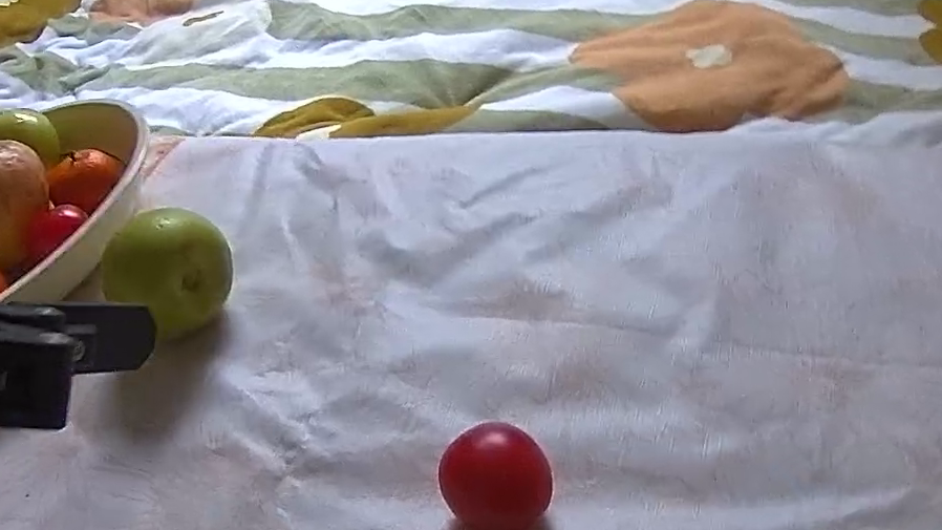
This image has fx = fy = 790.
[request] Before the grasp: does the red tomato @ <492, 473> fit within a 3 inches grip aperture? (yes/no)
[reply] yes
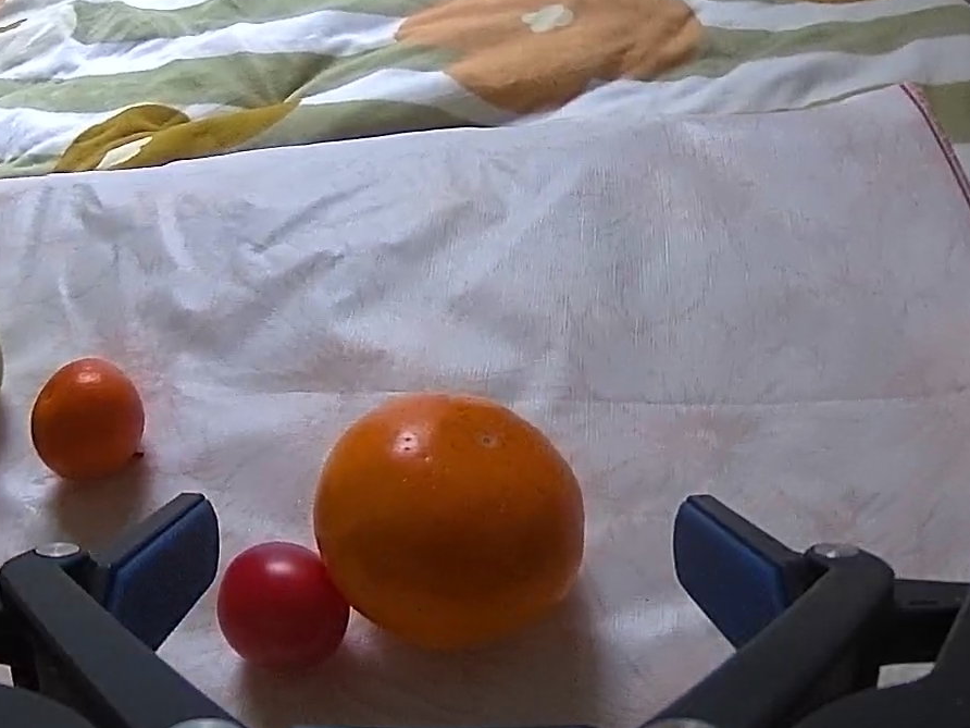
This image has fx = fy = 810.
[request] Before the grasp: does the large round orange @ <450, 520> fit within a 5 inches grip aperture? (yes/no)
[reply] yes
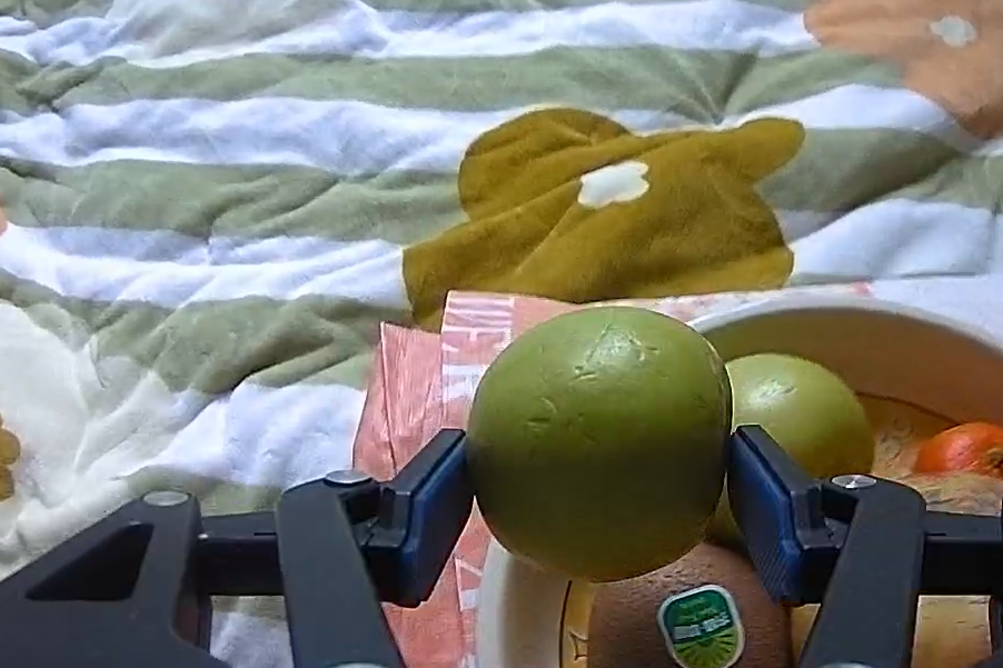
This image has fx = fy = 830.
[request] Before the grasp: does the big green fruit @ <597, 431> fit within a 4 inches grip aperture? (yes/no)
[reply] yes
